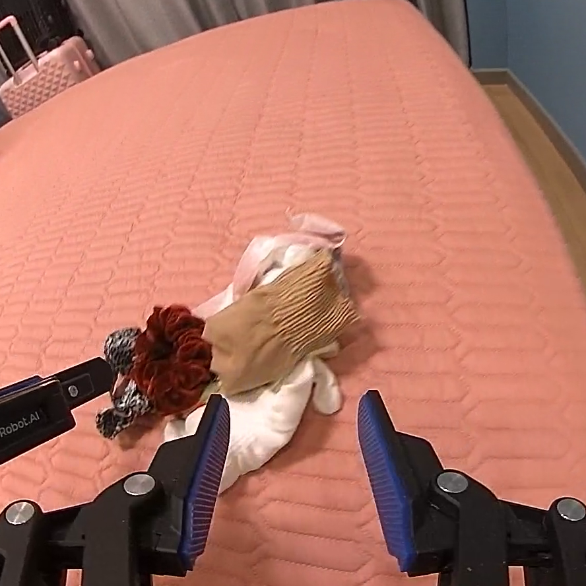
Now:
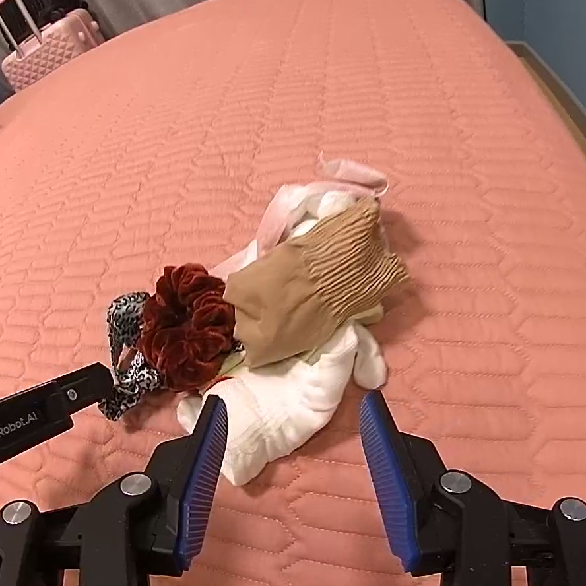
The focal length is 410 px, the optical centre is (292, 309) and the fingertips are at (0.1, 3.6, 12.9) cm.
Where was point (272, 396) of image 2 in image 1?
[243, 419]
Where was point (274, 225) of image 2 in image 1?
[246, 273]
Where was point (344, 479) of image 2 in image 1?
[308, 490]
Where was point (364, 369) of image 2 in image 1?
[322, 397]
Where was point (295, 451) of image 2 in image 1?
[263, 465]
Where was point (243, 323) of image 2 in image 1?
[219, 358]
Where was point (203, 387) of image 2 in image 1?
[186, 411]
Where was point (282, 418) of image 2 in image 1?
[251, 438]
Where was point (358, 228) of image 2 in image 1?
[314, 278]
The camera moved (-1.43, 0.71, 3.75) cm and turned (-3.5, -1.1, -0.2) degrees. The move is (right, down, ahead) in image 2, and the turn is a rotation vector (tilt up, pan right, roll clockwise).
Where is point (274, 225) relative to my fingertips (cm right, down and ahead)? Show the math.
In image 1: (246, 273)
Lens distortion: small
Corrected for the turn = (246, 273) rotated by (3.5, 1.1, 0.2) degrees = (254, 248)
Parallax in y = 248 − 225 = 23 px
Pixels from centre = 248 − 309 = -61 px
Depth = (focal length × move down − pixels from centre × move ahead) ÷ parallax = (410 × 0.71 − (-61) × 3.75) ÷ 23 = (291.1 − (-228.75)) ÷ 23 = 519.85 ÷ 23 = 22.6 cm
Right of the camera = (x − centre x) × depth ÷ focal length = (274 − 292) × 22.6 ÷ 410 = -1.0 cm
Down from the camera = (y − centre y) × depth ÷ focal length = (225 − 309) × 22.6 ÷ 410 = -4.6 cm
From the fingertips = (right, down, depth) − fingertips = (-1.0, -4.6, 22.6) − (0.1, 3.6, 12.9) = (-1.1, -8.2, 9.7) cm
Would the fingertips close on that exact spot? no
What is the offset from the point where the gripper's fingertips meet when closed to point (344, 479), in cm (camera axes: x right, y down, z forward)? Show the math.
In image 1: (308, 490)
Lens distortion: too large to triangulate
Depth by eye ≈ 18.4 cm
Right of the camera ≈ 2.5 cm
Down from the camera ≈ 8.2 cm
From the fingertips = (right, down, depth) − fingertips = (2.5, 8.2, 18.4) − (0.1, 3.6, 12.9) = (2.4, 4.6, 5.5) cm
Would the fingertips close on that exact spot? no
